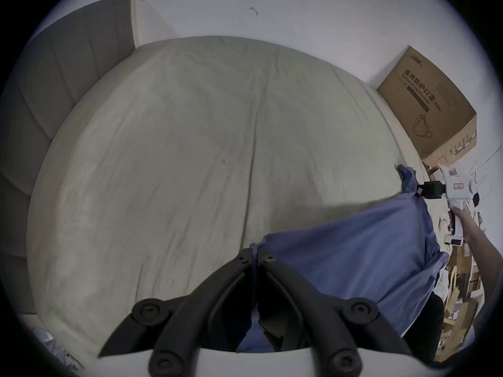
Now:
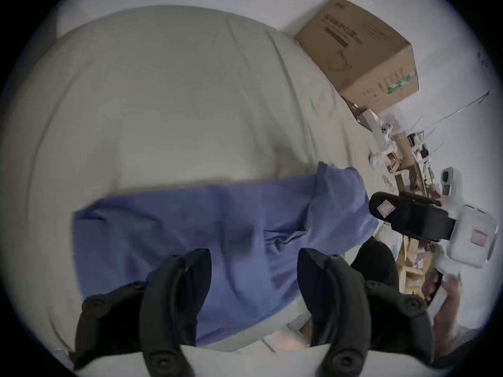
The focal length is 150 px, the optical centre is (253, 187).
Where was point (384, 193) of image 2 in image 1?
moved
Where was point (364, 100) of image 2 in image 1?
[437, 162]
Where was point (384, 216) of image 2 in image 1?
moved
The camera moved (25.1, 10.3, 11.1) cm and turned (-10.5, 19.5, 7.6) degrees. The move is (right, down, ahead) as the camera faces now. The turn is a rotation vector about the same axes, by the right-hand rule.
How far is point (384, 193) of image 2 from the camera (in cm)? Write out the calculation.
Match in image 1: it moved, so can't triangulate
Depth ≈ 14.5 cm
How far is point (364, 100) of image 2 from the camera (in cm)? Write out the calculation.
Match in image 1: (437, 162)
Lens distortion: too large to triangulate
Depth ≈ 60.2 cm
